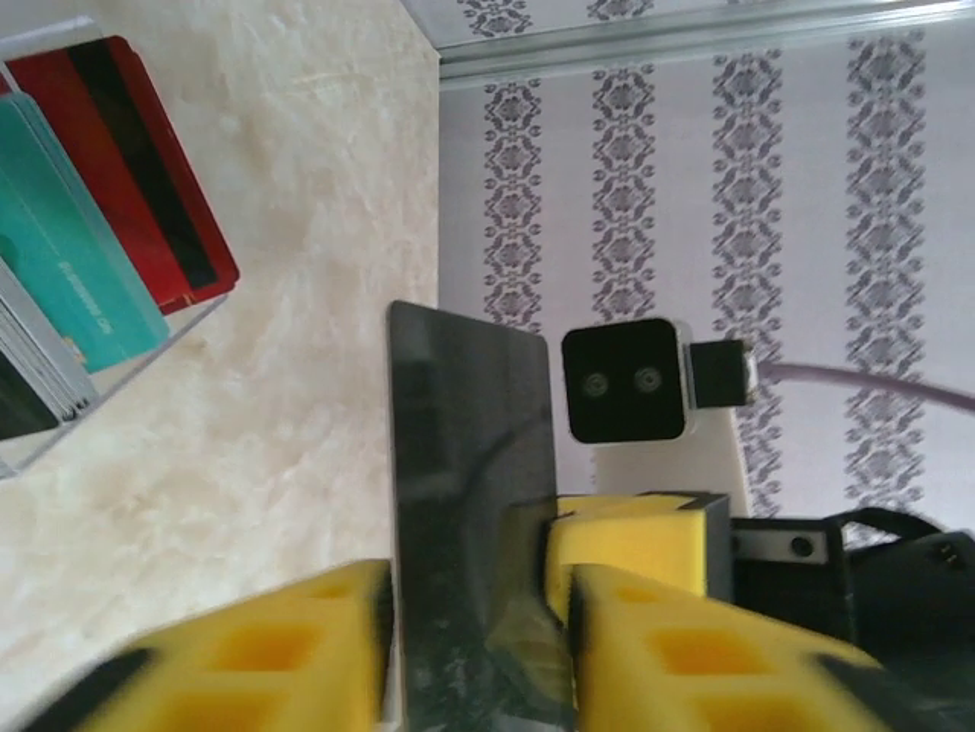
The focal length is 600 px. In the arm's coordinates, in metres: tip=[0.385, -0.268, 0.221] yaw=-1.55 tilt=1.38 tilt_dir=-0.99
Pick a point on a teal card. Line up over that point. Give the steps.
Teal card: at (78, 267)
Going straight down, the gripper lands at: (466, 588)
Error right in the picture ≈ 0.056 m, ignoring height (the point only appears left of the landing spot because of the viewpoint)
Error up in the picture ≈ 0.075 m
Picture right, in the arm's axes = (cos(yaw), sin(yaw)) = (cos(-1.55), sin(-1.55)) = (0.021, -1.000)
Picture up, in the arm's axes = (-sin(yaw), cos(yaw)) = (1.000, 0.021)
Move = error right · picture right + error up · picture up = 0.056 · (0.021, -1.000) + 0.075 · (1.000, 0.021) = (0.076, -0.054) m
Goal = tip + move = (0.385, -0.268) + (0.076, -0.054) = (0.461, -0.322) m
Distance to move = √(0.076² + (-0.054)²) = 0.093 m
Lined up before the move (within 0.02 m)? 0.093 ≥ 0.02, so no
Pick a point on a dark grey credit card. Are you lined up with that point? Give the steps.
Dark grey credit card: at (465, 488)
Going straight down, the gripper lands at: (466, 588)
Error right in the picture ≈ 0.003 m
Error up in the picture ≈ 0.015 m
Picture right, in the arm's axes = (cos(yaw), sin(yaw)) = (cos(-1.55), sin(-1.55)) = (0.021, -1.000)
Picture up, in the arm's axes = (-sin(yaw), cos(yaw)) = (1.000, 0.021)
Move = error right · picture right + error up · picture up = 0.003 · (0.021, -1.000) + 0.015 · (1.000, 0.021) = (0.015, -0.003) m
Goal = tip + move = (0.385, -0.268) + (0.015, -0.003) = (0.400, -0.271) m
Distance to move = √(0.015² + (-0.003)²) = 0.015 m
Lined up (within 0.02 m)? 0.015 < 0.02, so yes
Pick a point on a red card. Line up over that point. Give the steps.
Red card: at (145, 168)
Going straight down, the gripper lands at: (466, 588)
Error right in the picture ≈ 0.067 m, ignoring height (the point only appears left of the landing spot because of the viewpoint)
Error up in the picture ≈ 0.112 m
Picture right, in the arm's axes = (cos(yaw), sin(yaw)) = (cos(-1.55), sin(-1.55)) = (0.021, -1.000)
Picture up, in the arm's axes = (-sin(yaw), cos(yaw)) = (1.000, 0.021)
Move = error right · picture right + error up · picture up = 0.067 · (0.021, -1.000) + 0.112 · (1.000, 0.021) = (0.113, -0.065) m
Goal = tip + move = (0.385, -0.268) + (0.113, -0.065) = (0.498, -0.333) m
Distance to move = √(0.113² + (-0.065)²) = 0.130 m
Lined up before the move (within 0.02 m)? 0.130 ≥ 0.02, so no
